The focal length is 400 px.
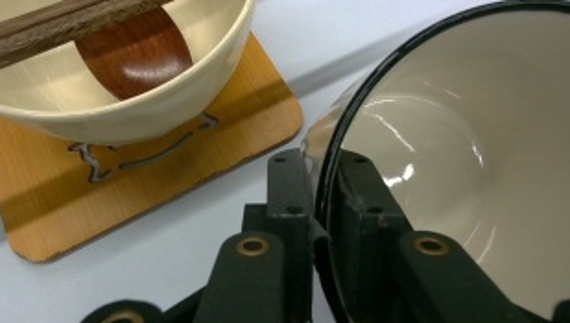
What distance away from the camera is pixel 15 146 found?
0.596 ft

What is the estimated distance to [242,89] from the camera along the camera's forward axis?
0.197m

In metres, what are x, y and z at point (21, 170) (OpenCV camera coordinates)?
(-0.118, 0.004, 0.178)

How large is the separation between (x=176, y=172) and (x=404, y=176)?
0.101 m

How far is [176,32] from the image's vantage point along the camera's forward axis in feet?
0.569

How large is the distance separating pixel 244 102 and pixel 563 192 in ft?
0.453

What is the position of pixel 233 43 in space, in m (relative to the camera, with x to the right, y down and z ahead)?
(-0.017, -0.040, 0.133)

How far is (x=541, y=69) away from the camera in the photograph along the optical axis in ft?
0.411

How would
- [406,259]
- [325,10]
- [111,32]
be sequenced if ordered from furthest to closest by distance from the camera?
1. [325,10]
2. [111,32]
3. [406,259]

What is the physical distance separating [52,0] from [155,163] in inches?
3.55

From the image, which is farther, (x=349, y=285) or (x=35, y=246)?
(x=35, y=246)

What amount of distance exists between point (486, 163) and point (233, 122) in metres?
0.114

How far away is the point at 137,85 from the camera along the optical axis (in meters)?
0.167

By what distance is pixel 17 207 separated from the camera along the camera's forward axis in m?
0.172

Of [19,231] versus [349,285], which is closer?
[349,285]

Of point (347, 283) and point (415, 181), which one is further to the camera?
point (415, 181)

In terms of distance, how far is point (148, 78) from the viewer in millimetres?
168

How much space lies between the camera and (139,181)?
0.584 feet

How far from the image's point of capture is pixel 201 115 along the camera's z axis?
0.632ft

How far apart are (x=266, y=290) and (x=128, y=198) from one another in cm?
13.2

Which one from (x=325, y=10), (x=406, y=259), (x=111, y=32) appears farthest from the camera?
(x=325, y=10)

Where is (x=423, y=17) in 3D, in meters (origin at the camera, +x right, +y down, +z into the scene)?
(0.078, -0.081, 0.223)

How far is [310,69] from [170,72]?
0.073m
